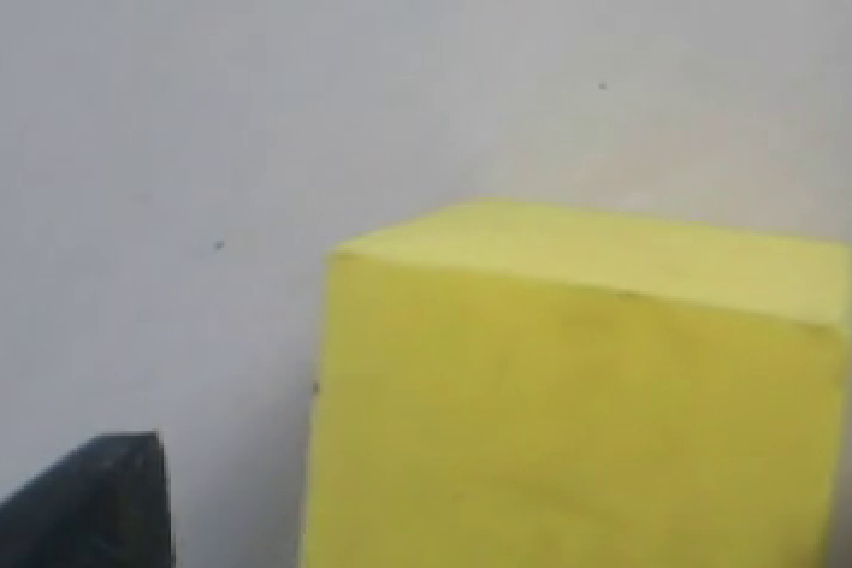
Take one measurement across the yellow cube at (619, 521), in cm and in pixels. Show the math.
Real span ≈ 5.6 cm
Opposite edges: (311, 481), (824, 548)
Span in the image = √((824 − 311)² + (548 − 481)²) = 517 px
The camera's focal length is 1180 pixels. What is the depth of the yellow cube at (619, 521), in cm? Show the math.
Distance = focal length × real span / span in the image = 1180 × 5.6 / 517 = 12.8 cm
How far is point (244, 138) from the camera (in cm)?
20.2
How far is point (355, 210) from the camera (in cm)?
19.8
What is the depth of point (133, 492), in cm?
10.7
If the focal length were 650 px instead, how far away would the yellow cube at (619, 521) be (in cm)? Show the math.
Distance = focal length × real span / span in the image = 650 × 5.6 / 517 = 7.0 cm
